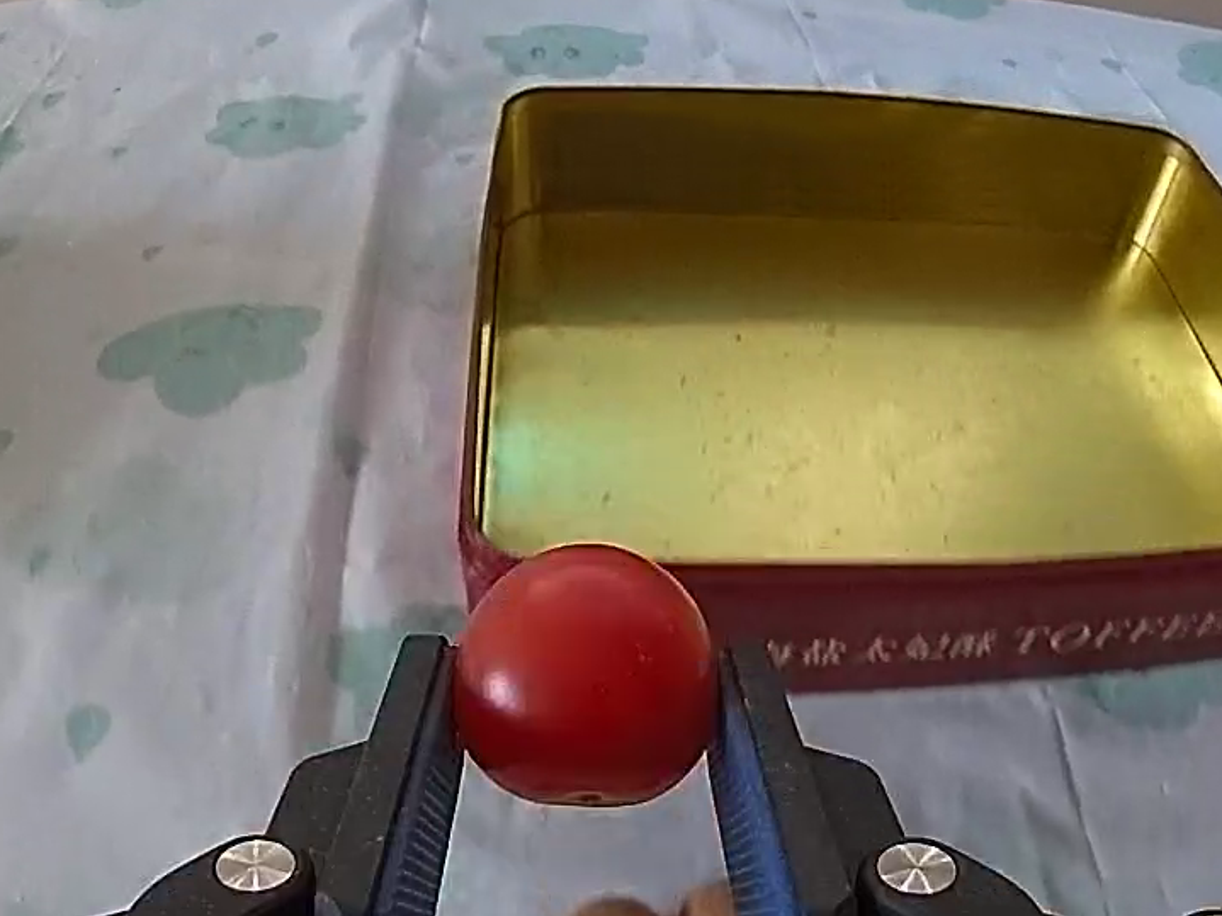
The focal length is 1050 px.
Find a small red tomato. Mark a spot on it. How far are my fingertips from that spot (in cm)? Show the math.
Where the fingertips would meet: at (580, 667), depth ≈ 13.1 cm
Small red tomato: at (588, 658), depth ≈ 10.8 cm
Ahead = object depth − fingertip depth = 10.8 − 13.1 = -2.3 cm
Right of the fingertips ≈ 0.1 cm
Down from the fingertips ≈ -0.7 cm
Total distance = √(ahead² + right² + down²) = √((-2.3)² + 0.1² + (-0.7)²) = 2.4 cm
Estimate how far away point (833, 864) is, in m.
0.074
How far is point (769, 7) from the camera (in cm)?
45.9
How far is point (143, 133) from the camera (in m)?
0.384
